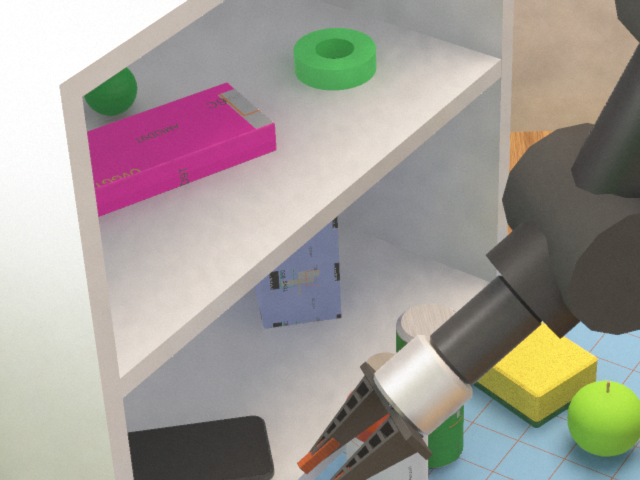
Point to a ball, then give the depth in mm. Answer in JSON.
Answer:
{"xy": [113, 94], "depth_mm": 1429}

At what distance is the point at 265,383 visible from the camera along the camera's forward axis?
1.546m

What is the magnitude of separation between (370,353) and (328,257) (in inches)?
3.52

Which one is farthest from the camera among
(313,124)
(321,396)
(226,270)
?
(321,396)

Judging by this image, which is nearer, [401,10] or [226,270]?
[226,270]

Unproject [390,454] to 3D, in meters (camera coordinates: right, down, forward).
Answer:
(0.047, 0.142, 1.220)

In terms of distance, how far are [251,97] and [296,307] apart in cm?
21.5

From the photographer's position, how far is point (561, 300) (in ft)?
3.931

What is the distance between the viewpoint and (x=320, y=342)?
62.47 inches

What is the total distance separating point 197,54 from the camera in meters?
1.528

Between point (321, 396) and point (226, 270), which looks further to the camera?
point (321, 396)

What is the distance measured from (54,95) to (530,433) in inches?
23.89

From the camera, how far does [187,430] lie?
1.491m

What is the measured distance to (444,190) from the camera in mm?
1621

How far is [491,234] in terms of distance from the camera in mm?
1614

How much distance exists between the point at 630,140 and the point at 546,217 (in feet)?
0.264

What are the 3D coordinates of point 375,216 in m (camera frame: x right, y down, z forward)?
(0.051, -0.022, 1.691)

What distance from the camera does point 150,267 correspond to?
1.295 m
